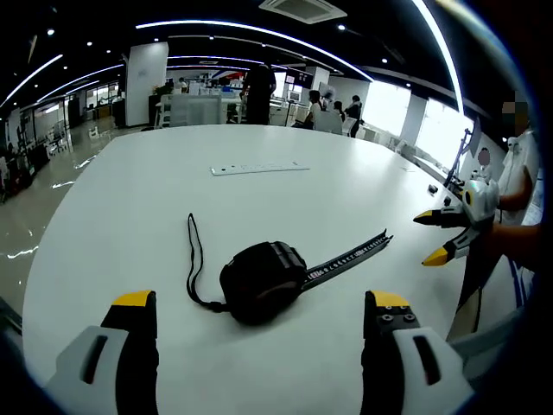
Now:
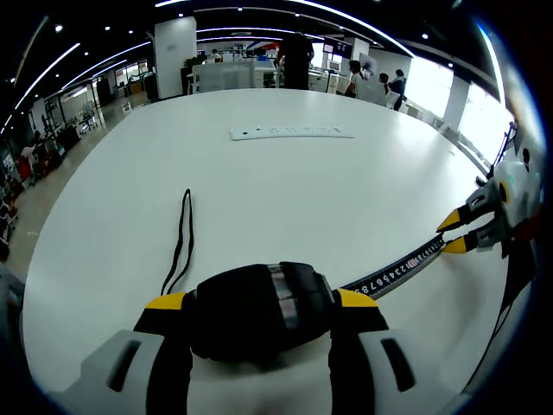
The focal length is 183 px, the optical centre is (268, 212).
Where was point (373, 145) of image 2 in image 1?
[327, 174]
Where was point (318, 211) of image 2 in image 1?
[286, 227]
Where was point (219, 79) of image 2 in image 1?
[186, 110]
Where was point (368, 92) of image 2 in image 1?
[325, 122]
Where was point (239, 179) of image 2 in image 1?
[226, 207]
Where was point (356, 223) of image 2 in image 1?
[315, 233]
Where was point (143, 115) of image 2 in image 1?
[123, 145]
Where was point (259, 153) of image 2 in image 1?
[237, 187]
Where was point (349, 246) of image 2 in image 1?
[311, 249]
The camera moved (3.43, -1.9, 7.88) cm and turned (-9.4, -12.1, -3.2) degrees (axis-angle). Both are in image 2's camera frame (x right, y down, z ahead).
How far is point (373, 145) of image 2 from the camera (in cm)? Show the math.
Same point in image 1: (327, 174)
Lens distortion: too large to triangulate
Depth ≈ 37.8 cm
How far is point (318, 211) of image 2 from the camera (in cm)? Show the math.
Same point in image 1: (286, 227)
Lens distortion: small
With the camera's turn undone = (286, 227) rotated by (9.4, 12.1, 3.2) degrees = (326, 199)
Parallax in y = 199 - 211 = -12 px
Pixels from centre = 199 - 212 = -13 px
Depth = (focal length × move down - pixels from centre × move ahead) / parallax = (183 × (-1.9) - (-13) × 7.88) / (-12) = (-347.7 - (-102.44)) / (-12) = -245.26 / (-12) = 20.4 cm
